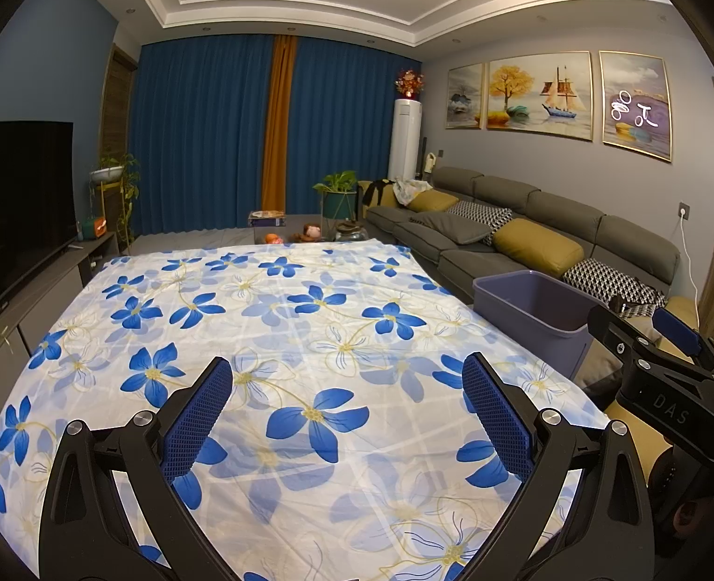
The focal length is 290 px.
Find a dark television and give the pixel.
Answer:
(19, 188)

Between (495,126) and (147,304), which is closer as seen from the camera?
(147,304)

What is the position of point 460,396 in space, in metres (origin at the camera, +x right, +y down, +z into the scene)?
(0.123, 0.127, 0.307)

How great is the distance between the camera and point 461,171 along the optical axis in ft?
8.582

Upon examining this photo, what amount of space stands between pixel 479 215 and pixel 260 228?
1.635 meters

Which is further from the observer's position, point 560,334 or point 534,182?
point 534,182

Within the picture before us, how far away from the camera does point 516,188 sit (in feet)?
6.490

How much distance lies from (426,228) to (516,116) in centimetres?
144.1

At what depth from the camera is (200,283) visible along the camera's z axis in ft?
1.612

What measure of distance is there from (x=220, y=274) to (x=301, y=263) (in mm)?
182

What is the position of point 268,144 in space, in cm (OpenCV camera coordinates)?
(-100.9, -166.6, 284.9)

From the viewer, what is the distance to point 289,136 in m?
2.896

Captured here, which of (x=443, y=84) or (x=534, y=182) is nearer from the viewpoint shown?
(x=534, y=182)

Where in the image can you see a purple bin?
[533,310]

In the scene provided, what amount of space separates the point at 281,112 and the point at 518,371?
3389 millimetres

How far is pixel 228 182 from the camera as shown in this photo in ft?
9.419

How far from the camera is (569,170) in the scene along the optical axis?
1.592 metres

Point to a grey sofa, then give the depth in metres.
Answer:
[558,204], 1.613 metres

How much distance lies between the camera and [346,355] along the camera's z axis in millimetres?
363

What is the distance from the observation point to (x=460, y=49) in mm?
2246
